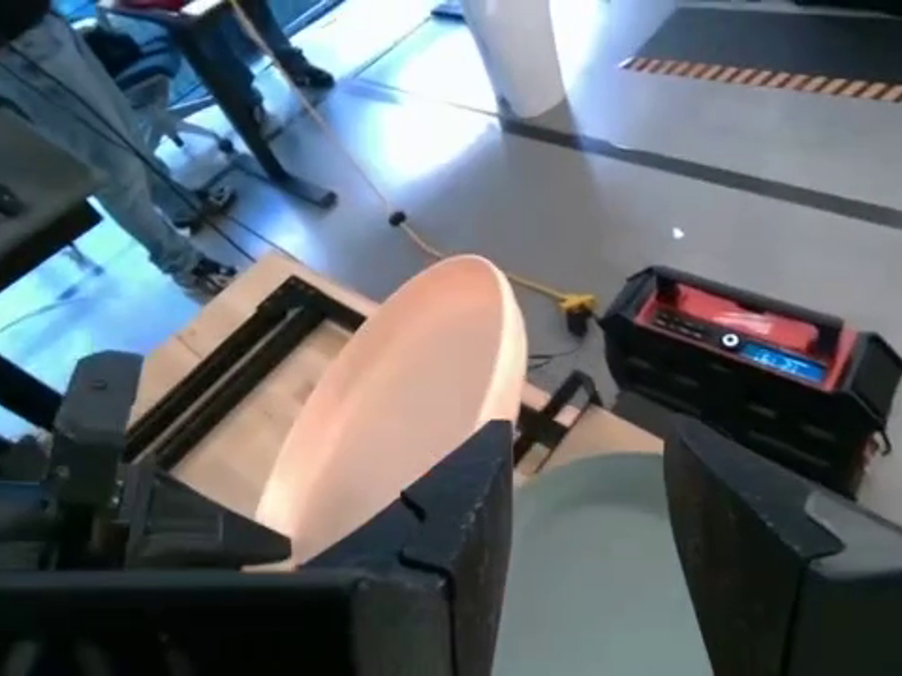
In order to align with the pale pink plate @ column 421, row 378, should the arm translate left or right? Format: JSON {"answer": "left"}
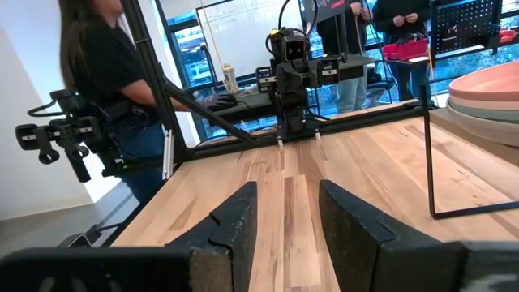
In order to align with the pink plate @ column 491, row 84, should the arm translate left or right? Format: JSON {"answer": "right"}
